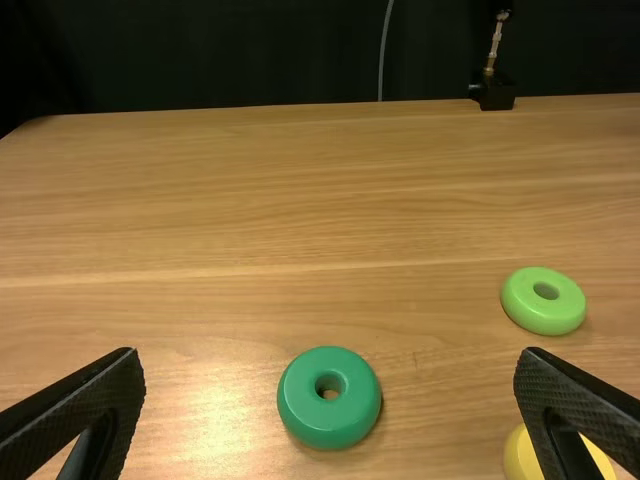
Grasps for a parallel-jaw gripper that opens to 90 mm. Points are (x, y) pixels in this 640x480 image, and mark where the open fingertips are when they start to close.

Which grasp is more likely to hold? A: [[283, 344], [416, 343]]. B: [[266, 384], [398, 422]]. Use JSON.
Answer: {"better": "B", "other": "slips"}

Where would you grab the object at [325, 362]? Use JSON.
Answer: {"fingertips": [[261, 404], [397, 401]]}

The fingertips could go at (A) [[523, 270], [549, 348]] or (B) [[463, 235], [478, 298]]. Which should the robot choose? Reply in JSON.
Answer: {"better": "A", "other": "misses"}

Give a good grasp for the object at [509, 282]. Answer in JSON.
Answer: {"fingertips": [[486, 283], [597, 333]]}

